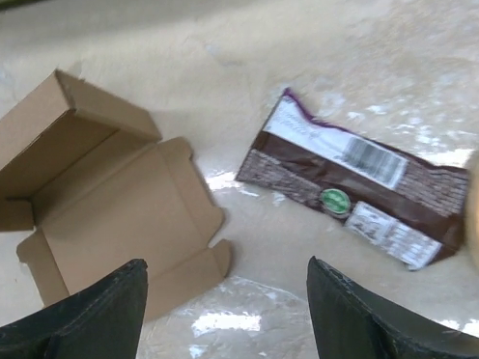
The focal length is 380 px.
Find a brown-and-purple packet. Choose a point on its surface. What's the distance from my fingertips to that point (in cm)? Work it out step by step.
Where the fingertips would meet: at (225, 266), depth ~ 14.9 cm
Brown-and-purple packet: at (393, 198), depth ~ 19.1 cm
Ahead = object depth - fingertip depth = 19.1 - 14.9 = 4.2 cm
Right of the fingertips ~ 8.5 cm
Down from the fingertips ~ -2.9 cm
Straight-line distance = sqrt(ahead**2 + right**2 + down**2) = sqrt(4.2**2 + 8.5**2 + (-2.9)**2) = 9.9 cm
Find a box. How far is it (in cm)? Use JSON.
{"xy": [76, 167], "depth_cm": 28.8}
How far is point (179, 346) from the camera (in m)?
0.259
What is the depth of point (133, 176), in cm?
27.0
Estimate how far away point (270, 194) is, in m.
0.236
